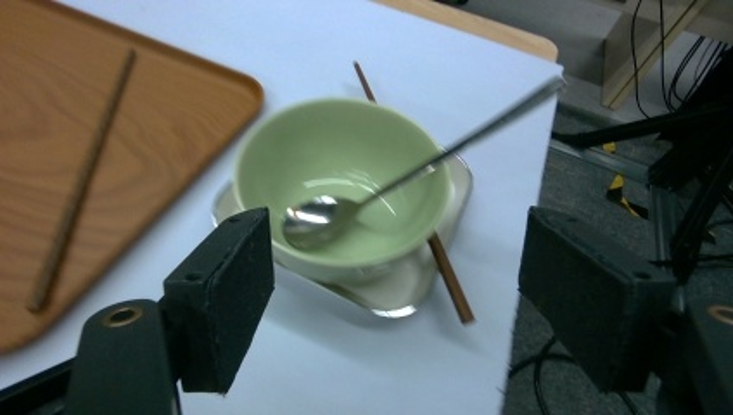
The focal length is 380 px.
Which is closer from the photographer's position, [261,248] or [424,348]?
[261,248]

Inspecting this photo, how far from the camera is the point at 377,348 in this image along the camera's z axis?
0.219 metres

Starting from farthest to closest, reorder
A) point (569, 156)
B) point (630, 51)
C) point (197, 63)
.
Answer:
1. point (630, 51)
2. point (569, 156)
3. point (197, 63)

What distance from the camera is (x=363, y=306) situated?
0.222 metres

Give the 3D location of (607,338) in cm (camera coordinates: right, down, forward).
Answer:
(4.5, 2.4, 6.9)

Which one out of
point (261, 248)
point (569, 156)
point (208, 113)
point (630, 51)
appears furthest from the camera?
point (630, 51)

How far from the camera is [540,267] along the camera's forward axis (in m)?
0.090

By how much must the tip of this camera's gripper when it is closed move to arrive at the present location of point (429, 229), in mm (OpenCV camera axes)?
(24, 5, 82)

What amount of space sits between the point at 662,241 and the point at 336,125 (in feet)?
4.106

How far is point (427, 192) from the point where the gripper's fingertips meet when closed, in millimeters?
121

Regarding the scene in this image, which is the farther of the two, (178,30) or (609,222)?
(609,222)

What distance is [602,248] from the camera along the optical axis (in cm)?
7.5

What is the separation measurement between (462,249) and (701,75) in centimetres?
155.6

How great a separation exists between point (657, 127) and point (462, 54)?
1.048m

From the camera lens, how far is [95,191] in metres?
0.257

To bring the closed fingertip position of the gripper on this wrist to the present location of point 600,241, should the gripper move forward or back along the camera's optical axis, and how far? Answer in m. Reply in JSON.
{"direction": "back", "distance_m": 0.034}

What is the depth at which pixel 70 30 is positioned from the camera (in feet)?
1.168

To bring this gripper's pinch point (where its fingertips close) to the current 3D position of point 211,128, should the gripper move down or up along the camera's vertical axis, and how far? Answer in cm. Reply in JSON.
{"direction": "up", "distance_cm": 7.0}

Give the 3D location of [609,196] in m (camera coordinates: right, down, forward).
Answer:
(0.789, -0.035, 1.209)

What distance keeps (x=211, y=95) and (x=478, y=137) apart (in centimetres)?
23.3

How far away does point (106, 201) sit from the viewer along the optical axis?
253 mm

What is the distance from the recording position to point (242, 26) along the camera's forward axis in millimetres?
396

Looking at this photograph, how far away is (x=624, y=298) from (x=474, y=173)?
25.3 cm

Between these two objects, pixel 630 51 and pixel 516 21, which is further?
pixel 516 21

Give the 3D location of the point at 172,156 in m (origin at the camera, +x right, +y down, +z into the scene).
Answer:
(-0.146, -0.038, 0.281)

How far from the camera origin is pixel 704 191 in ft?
3.285

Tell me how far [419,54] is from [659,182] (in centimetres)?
123.1
